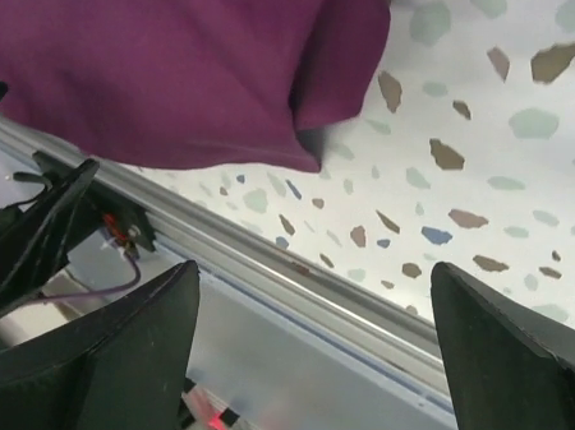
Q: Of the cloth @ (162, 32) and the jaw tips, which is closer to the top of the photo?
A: The cloth @ (162, 32) is nearer the top of the photo than the jaw tips.
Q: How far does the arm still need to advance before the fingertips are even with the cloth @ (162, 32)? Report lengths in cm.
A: Approximately 9.8 cm.
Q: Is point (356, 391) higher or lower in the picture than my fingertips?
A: Point (356, 391) is lower in the picture.
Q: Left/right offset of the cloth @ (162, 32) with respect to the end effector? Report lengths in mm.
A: Roughly 60 mm left.
